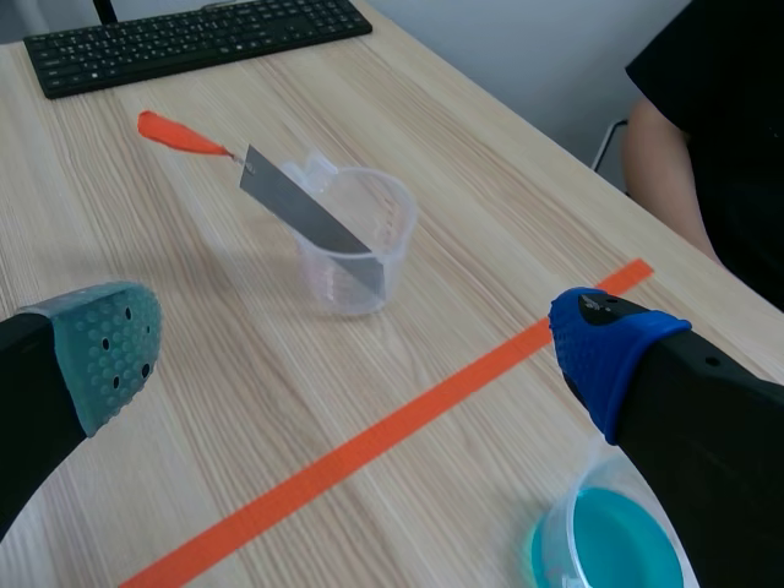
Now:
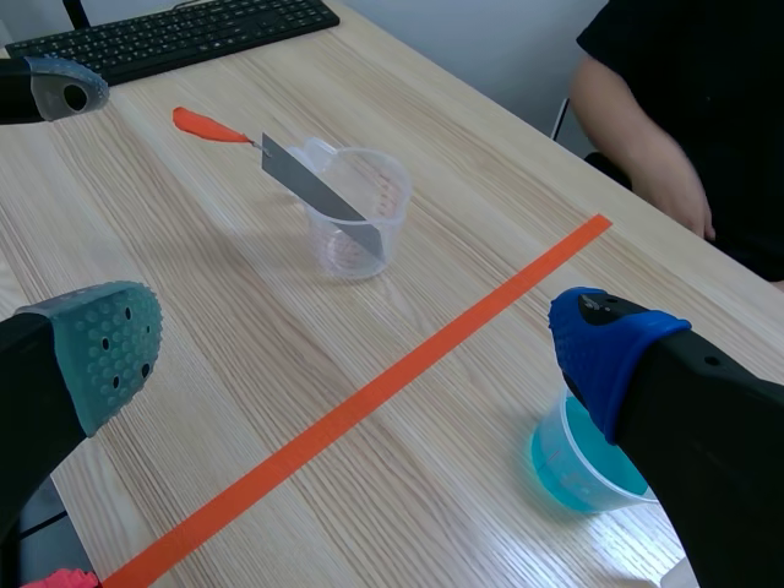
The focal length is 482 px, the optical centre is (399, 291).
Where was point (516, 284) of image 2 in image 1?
[534, 335]
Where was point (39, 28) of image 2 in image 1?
[76, 25]
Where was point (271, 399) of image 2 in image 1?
[232, 451]
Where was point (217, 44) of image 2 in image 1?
[239, 47]
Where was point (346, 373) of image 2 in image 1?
[322, 426]
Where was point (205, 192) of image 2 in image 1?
[200, 204]
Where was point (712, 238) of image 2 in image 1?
[771, 292]
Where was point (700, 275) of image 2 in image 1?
[756, 341]
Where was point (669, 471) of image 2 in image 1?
on the gripper
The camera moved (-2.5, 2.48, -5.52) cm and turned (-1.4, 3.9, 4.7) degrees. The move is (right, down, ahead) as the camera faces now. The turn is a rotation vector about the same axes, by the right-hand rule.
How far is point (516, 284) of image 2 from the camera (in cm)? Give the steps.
In image 1: (534, 335)
Lens distortion: small
With the camera's turn undone = (534, 335) rotated by (1.4, -3.9, -4.7) degrees = (502, 313)
Shift in y = 313 − 284 = 29 px
Pixels from centre = 313 − 291 = 22 px
Depth = (focal length × move down − pixels from centre × move ahead) ÷ shift = (482 × 2.48 − 22 × (-5.52)) ÷ 29 = (1195.36 − (-121.44)) ÷ 29 = 1316.8 ÷ 29 = 45.4 cm
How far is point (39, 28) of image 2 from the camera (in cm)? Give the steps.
In image 1: (76, 25)
Lens distortion: small
With the camera's turn undone = (76, 25) rotated by (1.4, -3.9, -4.7) degrees = (-2, 26)
Shift in x = -2 − 39 = -41 px
Pixels from centre = -2 − 399 = -401 px
Depth = (focal length × move right − pixels from centre × move ahead) ÷ shift = (482 × (-2.5) − (-401) × (-5.52)) ÷ (-41) = (-1205 − 2213.52) ÷ (-41) = -3418.52 ÷ (-41) = 83.4 cm
